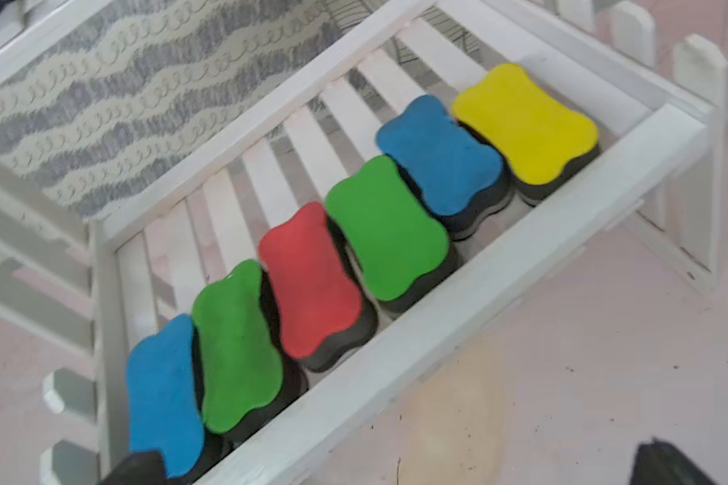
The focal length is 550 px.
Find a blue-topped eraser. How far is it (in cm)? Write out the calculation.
Location: (452, 165)
Endpoints: (416, 188), (475, 138)
Apparent size = sqrt((475 - 416)**2 + (188 - 138)**2) = 77 px
True size ~ 3.4 cm
Distance from the camera = focal length * true size / apparent size = 550 * 3.4 / 77 = 24.3 cm
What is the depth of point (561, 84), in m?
0.271
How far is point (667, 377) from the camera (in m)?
0.298
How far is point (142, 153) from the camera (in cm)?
58.2
